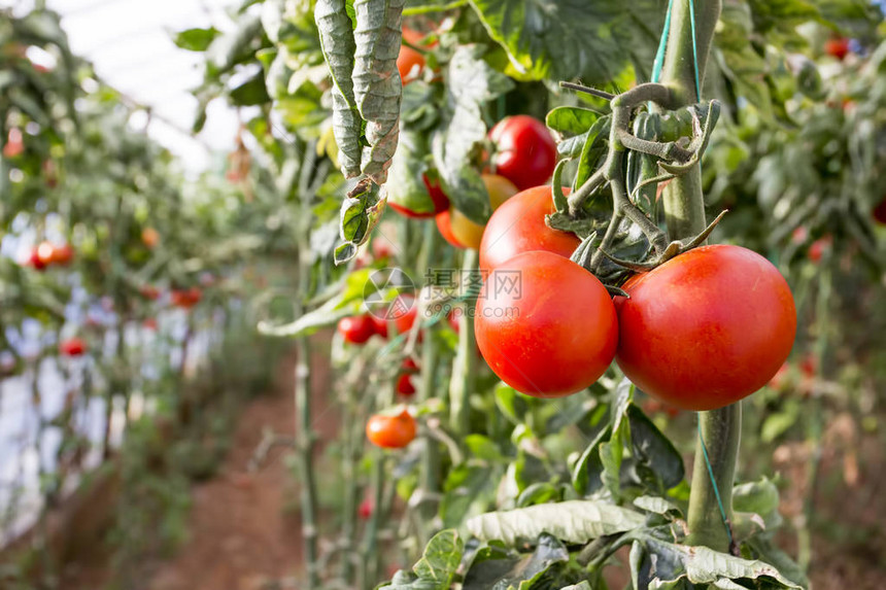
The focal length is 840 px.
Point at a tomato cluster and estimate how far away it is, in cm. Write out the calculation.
Pixel: (644, 332)
Edge pixels: (480, 295), (792, 344)
Span in pixels = sqrt((792 - 480)**2 + (344 - 295)**2) = 316 px
Physical span ~ 13.5 cm
Distance from the camera = focal length * physical span / span in pixels = 840 * 13.5 / 316 = 35.9 cm
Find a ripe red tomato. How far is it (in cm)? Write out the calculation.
Pixel: (706, 327)
Edge pixels: (617, 360), (790, 292)
Span in pixels = sqrt((790 - 617)**2 + (360 - 292)**2) = 186 px
Physical span ~ 7.8 cm
Distance from the camera = focal length * physical span / span in pixels = 840 * 7.8 / 186 = 35.2 cm
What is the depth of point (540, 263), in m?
0.364
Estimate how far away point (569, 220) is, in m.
0.400
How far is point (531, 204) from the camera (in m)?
0.414
